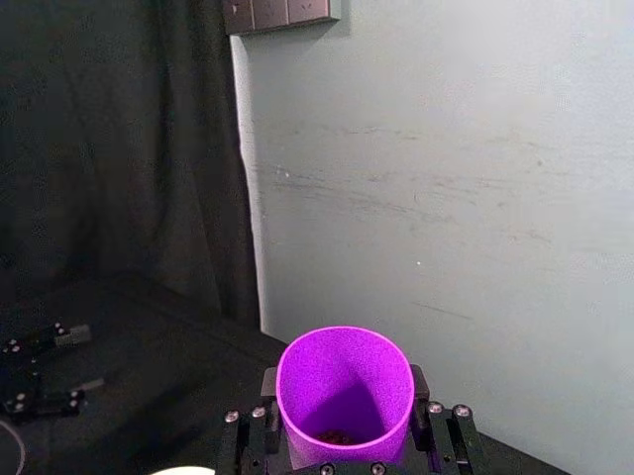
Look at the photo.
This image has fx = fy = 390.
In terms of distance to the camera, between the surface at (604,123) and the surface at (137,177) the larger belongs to the surface at (137,177).
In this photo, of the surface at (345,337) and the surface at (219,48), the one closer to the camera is the surface at (345,337).
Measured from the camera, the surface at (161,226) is 34in away.
